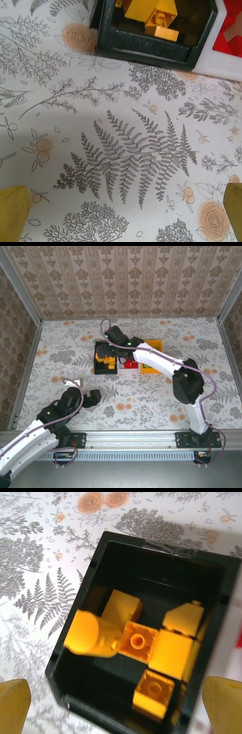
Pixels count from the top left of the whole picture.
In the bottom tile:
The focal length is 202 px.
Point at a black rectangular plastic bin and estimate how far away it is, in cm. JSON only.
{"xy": [153, 572], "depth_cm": 21.4}
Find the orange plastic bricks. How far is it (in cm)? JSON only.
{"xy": [138, 640], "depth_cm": 19.7}
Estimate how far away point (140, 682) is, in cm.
20.0
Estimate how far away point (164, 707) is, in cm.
18.2
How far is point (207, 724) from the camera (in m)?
0.132
